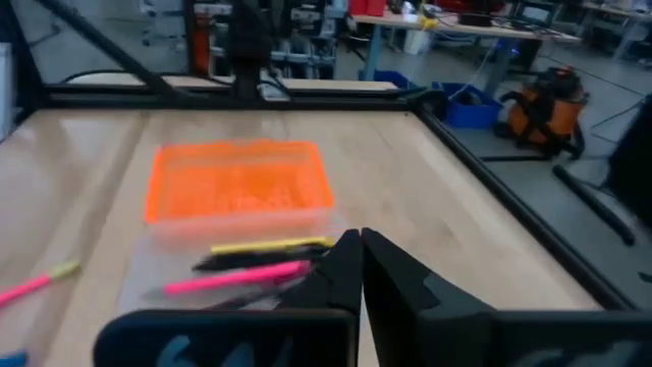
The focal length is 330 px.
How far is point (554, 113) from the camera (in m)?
2.430
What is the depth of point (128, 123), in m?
0.562
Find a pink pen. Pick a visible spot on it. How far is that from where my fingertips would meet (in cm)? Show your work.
Where the fingertips would meet: at (359, 241), depth: about 10.9 cm
Pink pen: at (257, 274), depth: about 32.0 cm
Forward = object depth - fingertip depth = 32.0 - 10.9 = 21.1 cm
Right of the fingertips: about -7.9 cm
Down from the fingertips: about 6.8 cm
Distance = sqrt(forward^2 + right^2 + down^2) = sqrt(21.1^2 + (-7.9)^2 + 6.8^2) = 23.5 cm
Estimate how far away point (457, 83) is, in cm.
311.9
